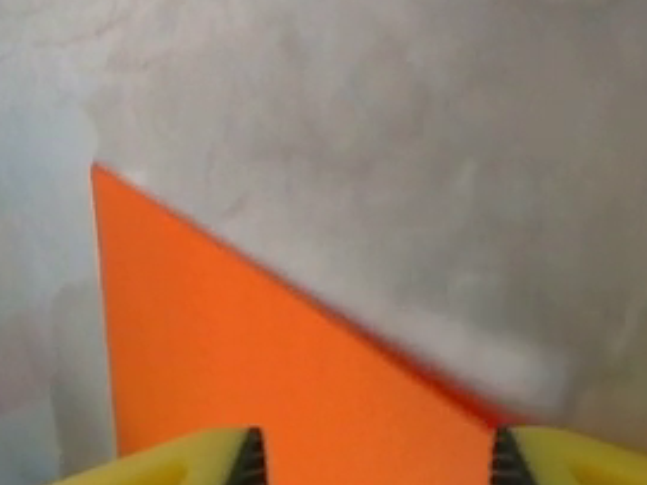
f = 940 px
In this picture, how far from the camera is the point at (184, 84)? about 11.9 centimeters
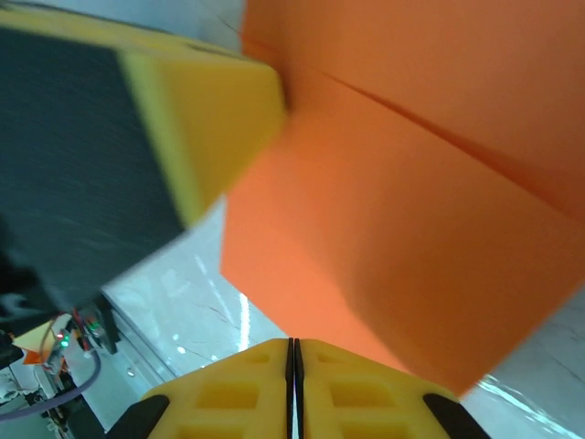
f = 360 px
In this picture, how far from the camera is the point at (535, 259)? about 6.8 centimeters
